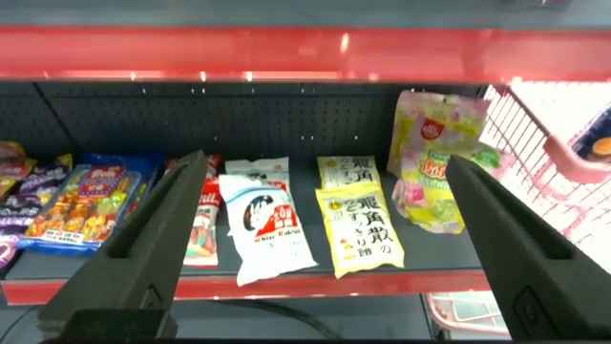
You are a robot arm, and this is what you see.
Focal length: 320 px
In this picture, how far from the camera is the white candy bag seen at (265, 230), in cm? Answer: From where the picture was taken, the white candy bag seen at (265, 230) is about 52 cm away.
How far do you reckon the yellow packet seen at (361, 235) is from the white candy bag seen at (265, 230), in cm? Answer: The yellow packet seen at (361, 235) and the white candy bag seen at (265, 230) sit about 16 cm from each other.
What's the minimum gripper opening that fits around the white candy bag seen at (265, 230), in cm? Answer: Side to side, the width of the white candy bag seen at (265, 230) is about 11 cm.
The white candy bag seen at (265, 230) — how long is it, in cm? Answer: Physically, the white candy bag seen at (265, 230) is about 17 cm in length.
How wide does the hand have to open to take the yellow packet seen at (361, 235), in cm? Answer: Width-wise, the yellow packet seen at (361, 235) comes in at 12 cm.
What's the range from the camera to the yellow packet seen at (361, 235), in cm? Answer: Relative to the camera, the yellow packet seen at (361, 235) sits at a depth of 54 cm.
